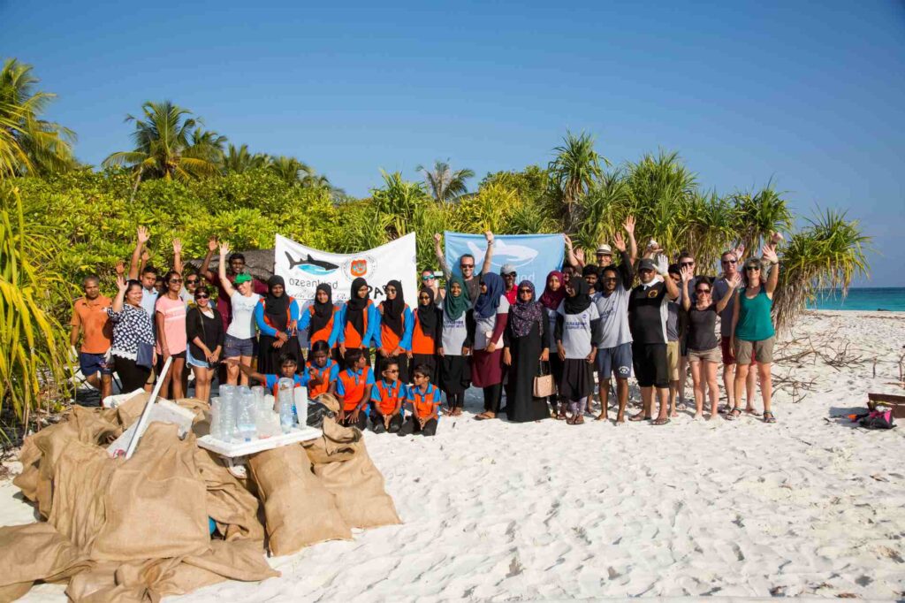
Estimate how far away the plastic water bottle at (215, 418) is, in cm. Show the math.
Edge pixels: (215, 396), (216, 438)
Actual size ≈ 27.8 cm
Apparent size = √((216 − 215)² + (438 − 396)²) = 42 px
Focal length ≈ 610 px
Distance from the camera = focal length × actual size / apparent size = 610 × 27.8 / 42 = 403.8 cm
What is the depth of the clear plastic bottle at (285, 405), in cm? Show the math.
Edge pixels: (285, 377), (286, 432)
Actual size ≈ 37.8 cm
Apparent size = √((286 − 285)² + (432 − 377)²) = 55 px
Distance from the camera = focal length × actual size / apparent size = 610 × 37.8 / 55 = 419.2 cm
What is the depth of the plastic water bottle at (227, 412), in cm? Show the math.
Edge pixels: (226, 384), (228, 441)
Actual size ≈ 37.3 cm
Apparent size = √((228 − 226)² + (441 − 384)²) = 57 px
Distance from the camera = focal length × actual size / apparent size = 610 × 37.3 / 57 = 399.2 cm
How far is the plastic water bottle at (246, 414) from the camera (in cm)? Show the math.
Edge pixels: (243, 386), (248, 441)
Actual size ≈ 36.5 cm
Apparent size = √((248 − 243)² + (441 − 386)²) = 55 px
Distance from the camera = focal length × actual size / apparent size = 610 × 36.5 / 55 = 404.8 cm
